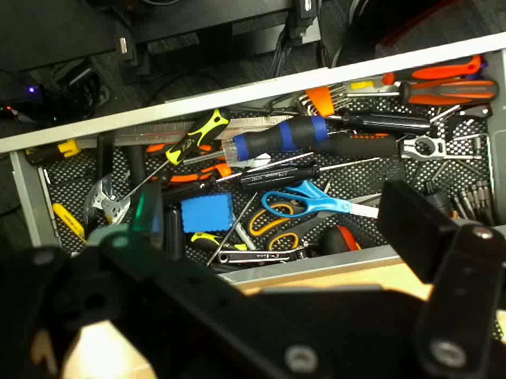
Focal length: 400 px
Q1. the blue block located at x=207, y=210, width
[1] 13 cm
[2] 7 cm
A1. [2]

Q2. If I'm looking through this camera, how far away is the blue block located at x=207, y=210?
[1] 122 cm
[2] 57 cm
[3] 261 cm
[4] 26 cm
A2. [2]

